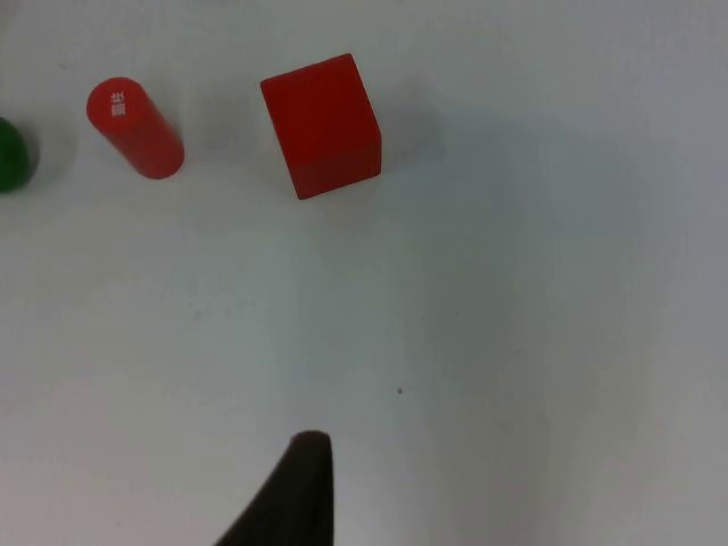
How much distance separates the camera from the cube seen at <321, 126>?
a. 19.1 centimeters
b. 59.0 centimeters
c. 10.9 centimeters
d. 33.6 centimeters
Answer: d. 33.6 centimeters
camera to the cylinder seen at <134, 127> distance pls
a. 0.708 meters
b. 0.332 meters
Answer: b. 0.332 meters
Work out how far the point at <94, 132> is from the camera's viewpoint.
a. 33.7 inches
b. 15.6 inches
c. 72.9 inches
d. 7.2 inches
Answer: b. 15.6 inches
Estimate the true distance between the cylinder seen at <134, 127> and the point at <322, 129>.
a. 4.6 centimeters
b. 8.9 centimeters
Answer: b. 8.9 centimeters
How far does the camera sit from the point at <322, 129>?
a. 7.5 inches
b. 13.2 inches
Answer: b. 13.2 inches
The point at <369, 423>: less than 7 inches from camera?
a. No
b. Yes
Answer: a. No
